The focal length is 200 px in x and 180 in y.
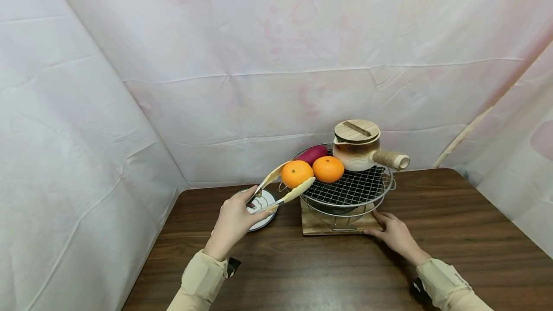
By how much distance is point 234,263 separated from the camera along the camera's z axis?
389 mm

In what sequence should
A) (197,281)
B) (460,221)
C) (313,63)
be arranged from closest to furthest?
(197,281) < (313,63) < (460,221)

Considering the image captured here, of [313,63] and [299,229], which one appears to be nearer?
[313,63]

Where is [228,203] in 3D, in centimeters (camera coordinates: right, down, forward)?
(-9.6, 10.5, 39.0)

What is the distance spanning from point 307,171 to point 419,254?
0.295m

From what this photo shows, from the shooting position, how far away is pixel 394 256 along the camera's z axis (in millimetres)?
493

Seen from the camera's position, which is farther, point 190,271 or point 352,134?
point 352,134

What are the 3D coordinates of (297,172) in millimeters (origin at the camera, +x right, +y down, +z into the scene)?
(43, 43, 445)

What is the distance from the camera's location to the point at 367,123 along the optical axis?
484 millimetres

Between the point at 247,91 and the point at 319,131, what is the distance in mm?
239

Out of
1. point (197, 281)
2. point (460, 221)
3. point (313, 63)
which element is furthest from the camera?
point (460, 221)

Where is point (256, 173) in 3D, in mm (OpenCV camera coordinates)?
(-77, 72, 711)

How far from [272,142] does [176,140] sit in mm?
280

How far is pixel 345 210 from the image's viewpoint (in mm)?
549

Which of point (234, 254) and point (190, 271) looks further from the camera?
point (234, 254)

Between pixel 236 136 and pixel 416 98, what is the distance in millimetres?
484

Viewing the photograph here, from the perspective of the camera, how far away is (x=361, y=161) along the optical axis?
480mm

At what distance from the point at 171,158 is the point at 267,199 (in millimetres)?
344

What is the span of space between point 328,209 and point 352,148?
0.679 ft

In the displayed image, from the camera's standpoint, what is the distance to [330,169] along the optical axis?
0.468m

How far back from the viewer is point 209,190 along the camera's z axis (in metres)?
0.808

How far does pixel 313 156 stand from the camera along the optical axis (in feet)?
1.719

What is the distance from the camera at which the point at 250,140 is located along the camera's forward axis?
600 mm
